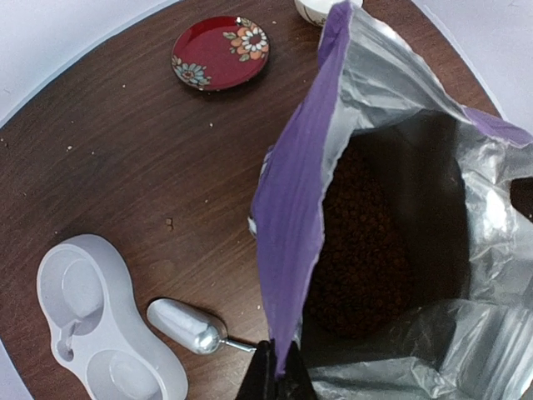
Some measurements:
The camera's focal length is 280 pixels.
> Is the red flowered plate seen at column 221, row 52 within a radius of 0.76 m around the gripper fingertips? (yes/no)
yes
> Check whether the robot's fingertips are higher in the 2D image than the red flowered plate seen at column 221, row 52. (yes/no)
no
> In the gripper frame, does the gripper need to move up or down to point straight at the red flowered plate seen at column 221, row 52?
up
